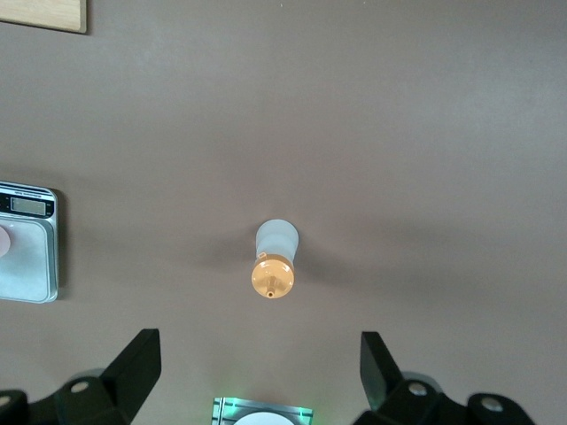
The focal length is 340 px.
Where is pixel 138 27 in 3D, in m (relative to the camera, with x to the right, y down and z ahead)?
(-0.215, -0.272, 0.496)

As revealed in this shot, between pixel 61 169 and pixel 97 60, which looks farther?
pixel 61 169

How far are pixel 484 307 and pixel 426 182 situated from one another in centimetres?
25.8

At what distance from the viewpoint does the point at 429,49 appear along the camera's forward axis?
498 millimetres

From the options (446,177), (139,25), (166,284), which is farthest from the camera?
(166,284)

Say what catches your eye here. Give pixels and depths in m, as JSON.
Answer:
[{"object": "sauce bottle", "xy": [274, 259], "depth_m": 0.273}]

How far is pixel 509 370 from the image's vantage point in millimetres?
639

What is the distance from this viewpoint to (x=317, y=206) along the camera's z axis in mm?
562

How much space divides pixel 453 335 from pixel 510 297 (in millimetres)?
119

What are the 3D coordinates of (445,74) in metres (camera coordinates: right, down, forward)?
(0.238, -0.208, 0.507)

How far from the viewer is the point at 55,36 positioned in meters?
0.500

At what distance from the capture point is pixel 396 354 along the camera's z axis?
63.3 cm

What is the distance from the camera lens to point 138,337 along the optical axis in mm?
139

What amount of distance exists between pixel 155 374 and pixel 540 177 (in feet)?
2.051

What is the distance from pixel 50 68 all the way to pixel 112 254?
0.304 metres

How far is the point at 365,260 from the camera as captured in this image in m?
0.585

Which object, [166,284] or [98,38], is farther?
[166,284]

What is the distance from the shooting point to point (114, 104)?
0.525 m
